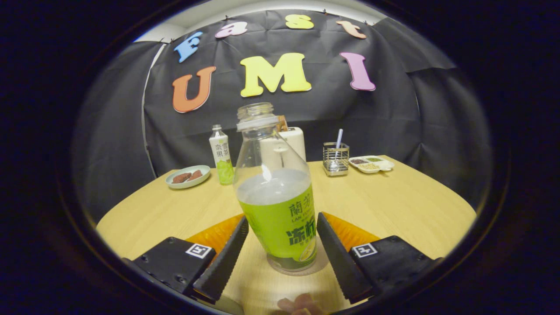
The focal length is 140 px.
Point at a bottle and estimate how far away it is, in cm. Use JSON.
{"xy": [273, 175], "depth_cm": 10.4}
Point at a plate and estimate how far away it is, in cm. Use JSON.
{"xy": [187, 184], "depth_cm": 37.8}
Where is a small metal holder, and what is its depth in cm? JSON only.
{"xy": [335, 155], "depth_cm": 41.4}
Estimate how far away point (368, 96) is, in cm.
55.5
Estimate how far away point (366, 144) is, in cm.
62.3
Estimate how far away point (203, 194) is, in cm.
35.0
